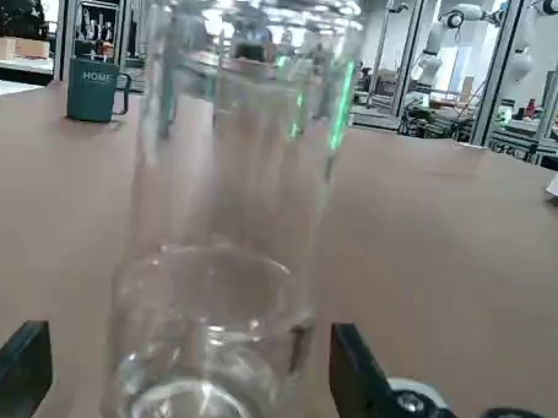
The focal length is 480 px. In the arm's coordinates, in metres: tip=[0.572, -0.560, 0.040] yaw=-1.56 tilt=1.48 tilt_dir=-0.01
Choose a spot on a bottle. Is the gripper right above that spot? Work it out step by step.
Bottle: at (214, 228)
Spot straight below the gripper: (194, 328)
Error right in the image ≈ 0.002 m
Error up in the image ≈ 0.012 m
Image right, in the arm's axes = (cos(yaw), sin(yaw)) = (cos(-1.56), sin(-1.56)) = (0.011, -1.000)
Image up, in the arm's axes = (-sin(yaw), cos(yaw)) = (1.000, 0.011)
Move = error right * image right + error up * image up = 0.002 * (0.011, -1.000) + 0.012 * (1.000, 0.011) = (0.012, -0.002) m
Goal = tip + move = (0.572, -0.560) + (0.012, -0.002) = (0.584, -0.562) m
Length of the move = sqrt(0.012^2 + (-0.002)^2) = 0.012 m
Lined up (within 0.02 m)? 0.012 < 0.02, so yes
